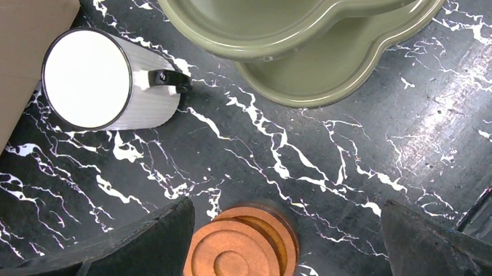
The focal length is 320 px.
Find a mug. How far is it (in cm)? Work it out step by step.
Position in the image: (113, 85)
Edges: (94, 129), (130, 42)
Span in pixels = √((130 − 94)² + (129 − 42)²) = 94 px
Real span ≈ 8.4 cm
Depth = focal length × real span / span in pixels = 320 × 8.4 / 94 = 28.6 cm
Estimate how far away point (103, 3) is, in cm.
36.0
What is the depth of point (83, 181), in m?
0.392
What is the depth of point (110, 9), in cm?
36.0
